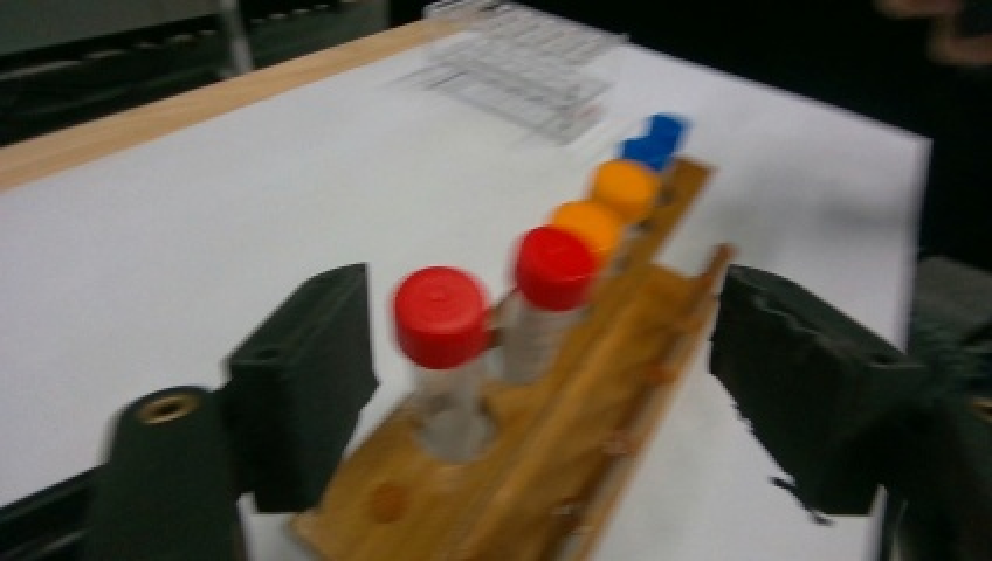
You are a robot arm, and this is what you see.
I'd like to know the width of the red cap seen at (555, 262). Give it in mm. 18 millimetres
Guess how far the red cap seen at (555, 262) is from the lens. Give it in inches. 4.8 inches
